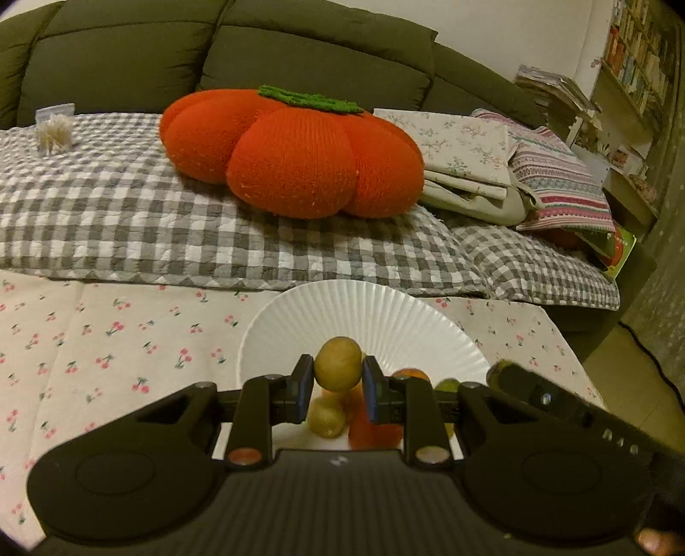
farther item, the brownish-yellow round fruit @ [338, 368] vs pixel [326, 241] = pixel [326, 241]
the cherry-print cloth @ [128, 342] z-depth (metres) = 0.218
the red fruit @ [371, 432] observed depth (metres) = 0.178
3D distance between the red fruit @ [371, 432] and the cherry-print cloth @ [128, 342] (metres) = 0.202
